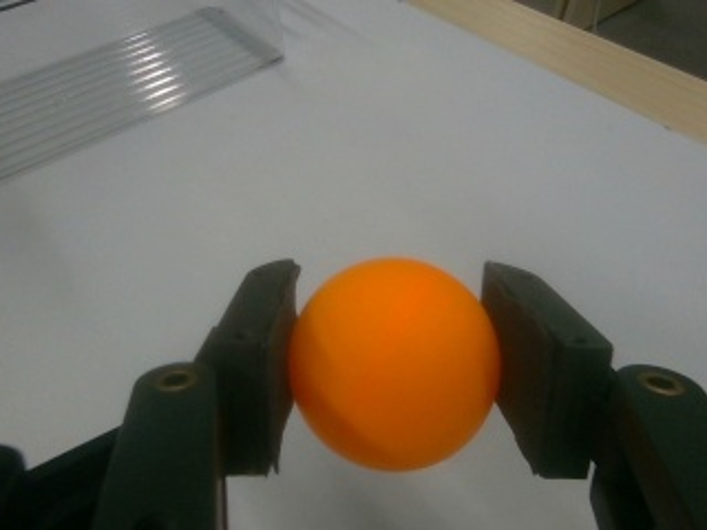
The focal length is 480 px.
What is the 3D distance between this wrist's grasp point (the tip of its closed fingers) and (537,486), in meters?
0.09

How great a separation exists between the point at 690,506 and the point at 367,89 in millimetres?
264

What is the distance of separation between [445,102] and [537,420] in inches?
9.00

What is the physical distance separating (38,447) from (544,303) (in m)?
0.17

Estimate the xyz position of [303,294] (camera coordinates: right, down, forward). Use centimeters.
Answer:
(-2.0, 1.2, 19.3)

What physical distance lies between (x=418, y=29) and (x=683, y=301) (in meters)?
0.23

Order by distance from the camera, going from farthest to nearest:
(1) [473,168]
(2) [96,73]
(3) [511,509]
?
1. (2) [96,73]
2. (1) [473,168]
3. (3) [511,509]

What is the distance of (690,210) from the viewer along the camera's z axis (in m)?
0.22

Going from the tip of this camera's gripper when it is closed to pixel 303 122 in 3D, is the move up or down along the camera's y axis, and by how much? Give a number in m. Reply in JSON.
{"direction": "up", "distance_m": 0.084}

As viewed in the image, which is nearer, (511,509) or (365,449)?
(365,449)

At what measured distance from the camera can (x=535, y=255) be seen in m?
0.20

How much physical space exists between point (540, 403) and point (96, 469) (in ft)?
0.21

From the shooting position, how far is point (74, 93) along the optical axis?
276 mm

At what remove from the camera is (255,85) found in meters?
0.28

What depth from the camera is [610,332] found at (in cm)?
18.2

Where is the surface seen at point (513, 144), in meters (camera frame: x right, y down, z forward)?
(0.082, -0.062, 0.247)

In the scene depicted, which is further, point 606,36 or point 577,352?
point 606,36

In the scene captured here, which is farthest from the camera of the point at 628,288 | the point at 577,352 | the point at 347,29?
the point at 347,29

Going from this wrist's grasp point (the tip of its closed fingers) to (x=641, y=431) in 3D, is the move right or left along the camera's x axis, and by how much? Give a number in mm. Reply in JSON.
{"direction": "right", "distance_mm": 28}

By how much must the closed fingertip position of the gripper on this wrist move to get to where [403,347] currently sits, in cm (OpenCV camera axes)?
(0.1, 0.5, -4.3)

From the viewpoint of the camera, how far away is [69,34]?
0.32 m

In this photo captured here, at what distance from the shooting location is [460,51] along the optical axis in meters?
0.30

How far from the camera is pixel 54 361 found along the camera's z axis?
17.6 cm

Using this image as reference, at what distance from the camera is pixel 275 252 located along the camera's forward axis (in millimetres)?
206

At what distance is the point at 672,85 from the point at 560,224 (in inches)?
7.46

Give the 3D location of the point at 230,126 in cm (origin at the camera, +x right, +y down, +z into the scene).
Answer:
(-6.6, -7.5, 25.8)
